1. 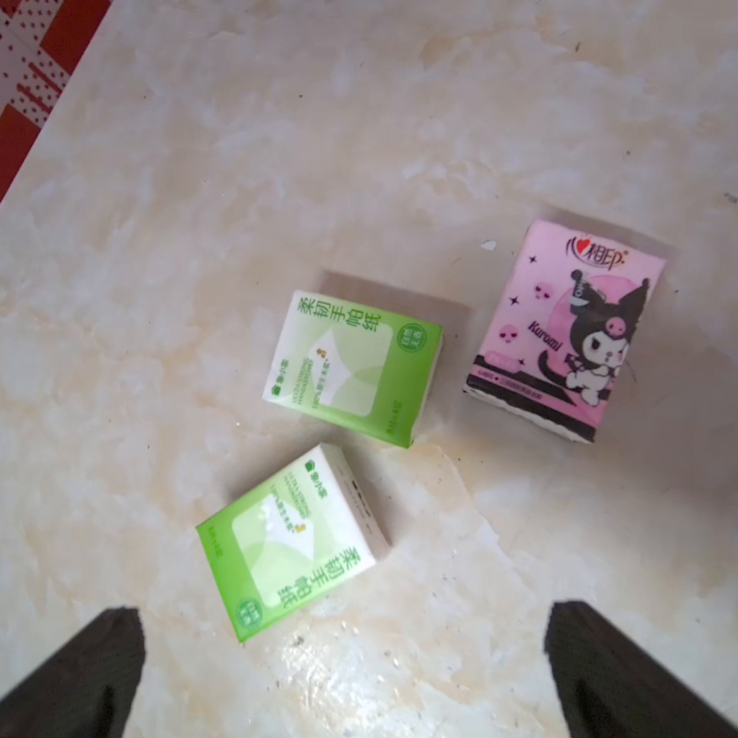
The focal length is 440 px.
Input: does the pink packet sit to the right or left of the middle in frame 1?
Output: Right
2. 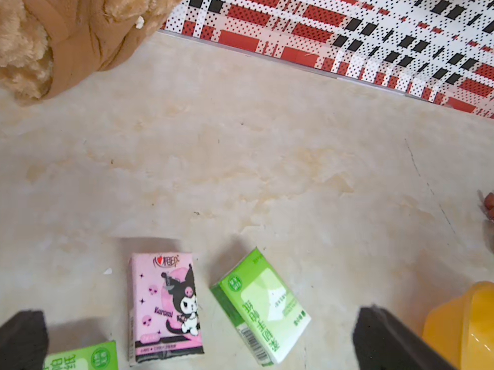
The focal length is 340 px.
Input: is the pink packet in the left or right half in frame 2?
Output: Left
